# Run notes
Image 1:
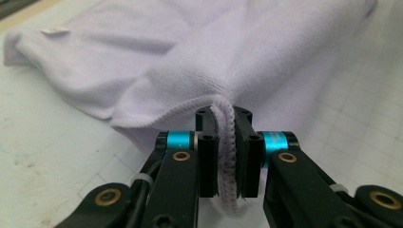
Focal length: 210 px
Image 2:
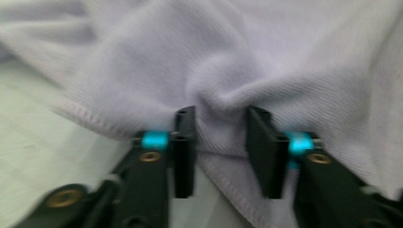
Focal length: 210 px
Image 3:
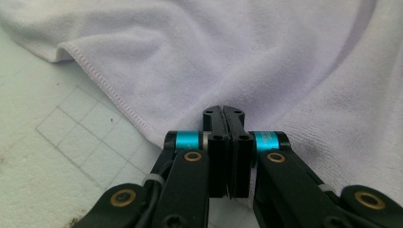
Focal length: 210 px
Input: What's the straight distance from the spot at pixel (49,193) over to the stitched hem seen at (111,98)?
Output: 0.066 metres
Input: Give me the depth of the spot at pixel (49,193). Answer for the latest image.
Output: 0.120 metres
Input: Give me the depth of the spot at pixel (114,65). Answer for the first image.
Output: 0.238 metres
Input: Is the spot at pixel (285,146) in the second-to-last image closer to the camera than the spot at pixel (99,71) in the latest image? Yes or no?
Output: yes
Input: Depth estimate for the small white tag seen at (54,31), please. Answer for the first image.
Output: 0.269 metres
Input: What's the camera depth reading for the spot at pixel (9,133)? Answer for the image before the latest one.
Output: 0.122 metres
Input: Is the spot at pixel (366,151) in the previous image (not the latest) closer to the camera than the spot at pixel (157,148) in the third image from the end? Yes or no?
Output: no
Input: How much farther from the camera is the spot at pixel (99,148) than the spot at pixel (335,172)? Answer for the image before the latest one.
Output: 0.049 metres
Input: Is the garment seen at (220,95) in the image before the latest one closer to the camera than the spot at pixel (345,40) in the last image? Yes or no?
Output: yes
